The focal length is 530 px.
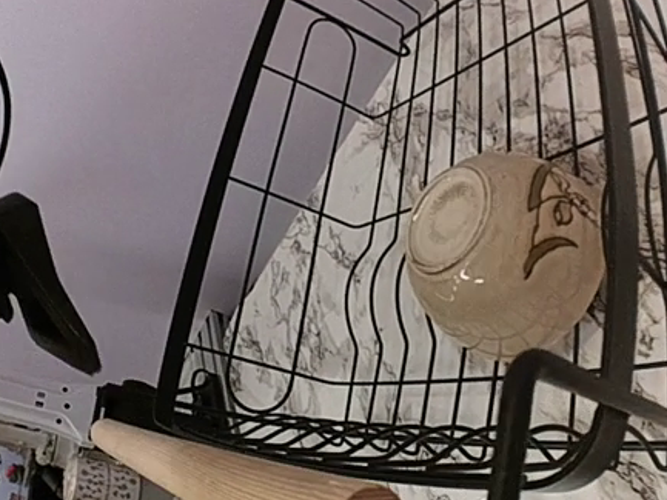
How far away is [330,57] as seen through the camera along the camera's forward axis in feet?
1.935

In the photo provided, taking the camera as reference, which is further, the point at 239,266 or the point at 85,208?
the point at 239,266

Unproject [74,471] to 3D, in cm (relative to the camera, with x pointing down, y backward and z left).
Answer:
(33.5, -69.9, 40.0)

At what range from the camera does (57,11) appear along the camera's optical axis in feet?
1.622

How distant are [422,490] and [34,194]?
22.07 inches

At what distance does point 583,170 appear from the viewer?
0.993 feet

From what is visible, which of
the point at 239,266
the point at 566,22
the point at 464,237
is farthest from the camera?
the point at 239,266

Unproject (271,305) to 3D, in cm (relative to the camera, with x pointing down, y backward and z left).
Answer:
(6.3, -60.0, 7.0)

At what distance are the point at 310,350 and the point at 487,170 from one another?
0.975 ft

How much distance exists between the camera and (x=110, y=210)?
62.5 centimetres

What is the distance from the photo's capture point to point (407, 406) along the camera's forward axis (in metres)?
0.360

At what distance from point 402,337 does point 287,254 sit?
0.256 meters

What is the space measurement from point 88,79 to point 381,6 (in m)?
0.343

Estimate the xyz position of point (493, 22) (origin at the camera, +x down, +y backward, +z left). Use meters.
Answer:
(-0.207, -0.437, -0.144)

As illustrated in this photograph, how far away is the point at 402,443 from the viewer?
12.68 inches

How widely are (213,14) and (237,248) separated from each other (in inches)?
11.90

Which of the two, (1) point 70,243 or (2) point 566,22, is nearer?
(2) point 566,22

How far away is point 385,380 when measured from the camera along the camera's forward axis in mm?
391

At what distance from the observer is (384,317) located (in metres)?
0.421

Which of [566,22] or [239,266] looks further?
[239,266]

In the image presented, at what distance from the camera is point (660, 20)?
0.280 metres

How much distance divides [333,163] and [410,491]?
0.382m

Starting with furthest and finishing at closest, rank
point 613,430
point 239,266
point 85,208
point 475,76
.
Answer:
1. point 239,266
2. point 85,208
3. point 475,76
4. point 613,430
